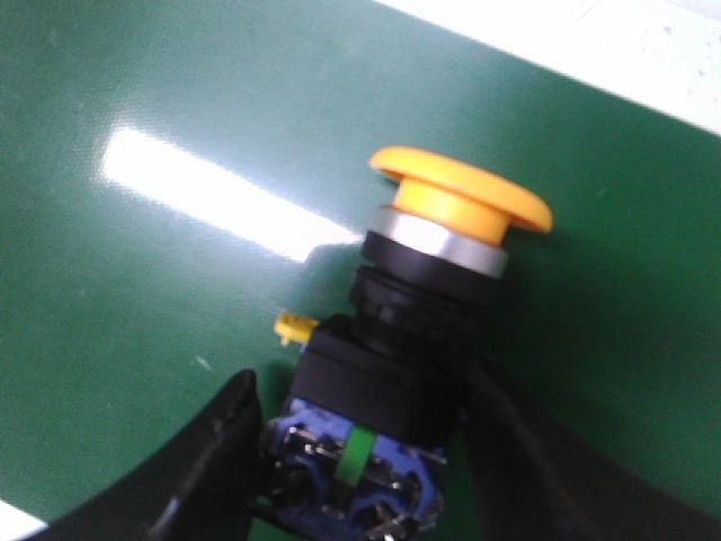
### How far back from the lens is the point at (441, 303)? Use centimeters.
The camera is 9.8 centimeters from the point at (441, 303).

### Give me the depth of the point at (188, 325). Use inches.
The point at (188, 325) sits about 4.8 inches away.

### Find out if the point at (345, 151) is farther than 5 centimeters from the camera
yep

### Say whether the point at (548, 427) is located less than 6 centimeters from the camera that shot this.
nope

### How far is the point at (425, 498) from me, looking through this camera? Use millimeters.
That's 99 millimeters.

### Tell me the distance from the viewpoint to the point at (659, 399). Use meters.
The point at (659, 399) sits about 0.117 meters away.

